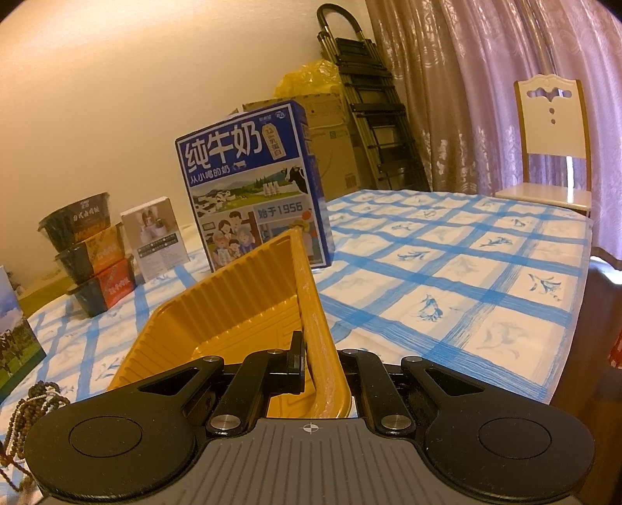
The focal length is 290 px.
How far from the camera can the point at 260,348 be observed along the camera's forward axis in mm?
258

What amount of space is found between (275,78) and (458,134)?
3.498ft

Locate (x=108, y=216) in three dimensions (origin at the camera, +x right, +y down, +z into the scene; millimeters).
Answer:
(-483, -125, 566)

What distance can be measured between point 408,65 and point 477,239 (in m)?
1.59

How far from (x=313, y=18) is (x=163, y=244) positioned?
167.4 cm

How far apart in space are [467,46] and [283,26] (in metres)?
1.02

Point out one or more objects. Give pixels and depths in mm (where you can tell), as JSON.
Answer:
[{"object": "table", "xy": [446, 272], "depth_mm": 363}, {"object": "small white box", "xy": [155, 237], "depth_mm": 630}, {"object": "chair", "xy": [551, 143]}, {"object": "blue milk carton", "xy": [253, 182], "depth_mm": 445}]

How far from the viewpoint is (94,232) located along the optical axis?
52.4cm

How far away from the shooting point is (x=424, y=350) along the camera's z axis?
0.24 m

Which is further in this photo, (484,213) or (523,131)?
(523,131)

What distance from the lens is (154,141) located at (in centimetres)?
106.2

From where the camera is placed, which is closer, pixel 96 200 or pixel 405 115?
pixel 96 200

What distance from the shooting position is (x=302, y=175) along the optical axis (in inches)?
16.87

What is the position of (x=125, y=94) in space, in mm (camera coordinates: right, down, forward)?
(-824, -774, 926)

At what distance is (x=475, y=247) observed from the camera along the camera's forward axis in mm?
412

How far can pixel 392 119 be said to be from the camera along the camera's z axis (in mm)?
1609

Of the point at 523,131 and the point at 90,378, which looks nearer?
the point at 90,378

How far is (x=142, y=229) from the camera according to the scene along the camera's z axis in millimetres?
608
